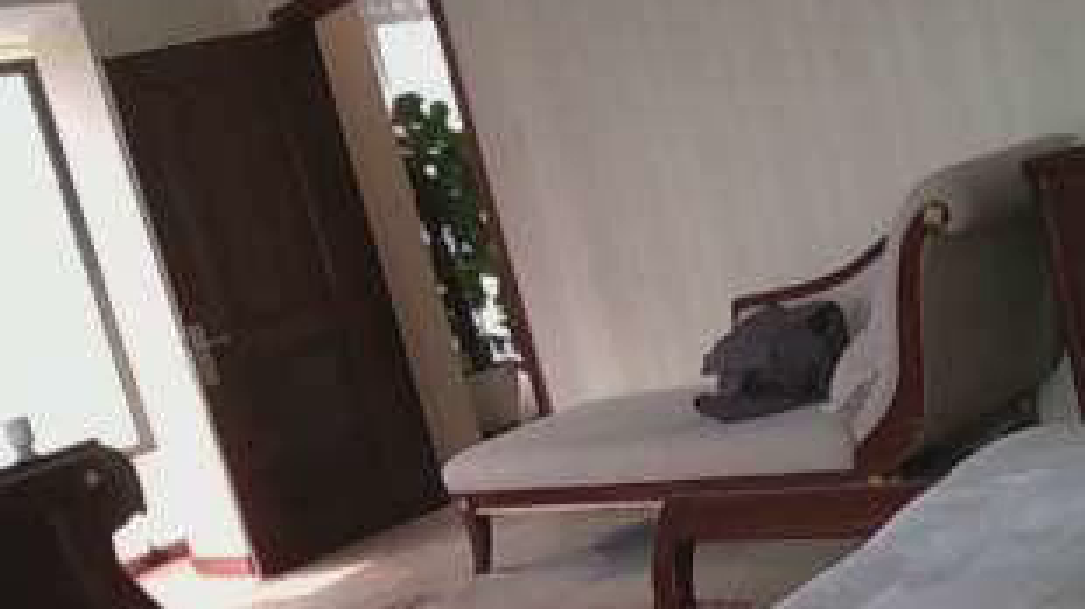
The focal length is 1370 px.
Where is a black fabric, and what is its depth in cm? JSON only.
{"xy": [775, 362], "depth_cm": 347.9}
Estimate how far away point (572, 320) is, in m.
4.672
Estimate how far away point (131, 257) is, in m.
5.162
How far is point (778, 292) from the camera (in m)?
3.938
